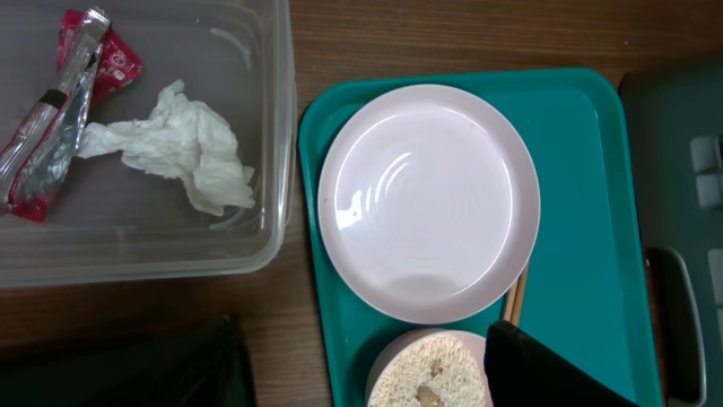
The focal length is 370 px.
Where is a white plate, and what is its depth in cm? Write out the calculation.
Position in the image: (430, 190)
Edge pixels: (429, 85), (429, 322)
Size in the image = 322 - 85 = 237 px
Actual size ≈ 18.5 cm
Distance from the camera = focal length * actual size / size in the image = 370 * 18.5 / 237 = 28.9 cm
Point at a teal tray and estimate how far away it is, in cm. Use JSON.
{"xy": [585, 312], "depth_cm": 34.2}
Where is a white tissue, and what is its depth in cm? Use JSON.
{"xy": [179, 145], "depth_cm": 22.6}
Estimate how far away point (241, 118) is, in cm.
27.4
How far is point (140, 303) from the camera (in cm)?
25.6
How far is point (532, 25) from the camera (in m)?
0.340
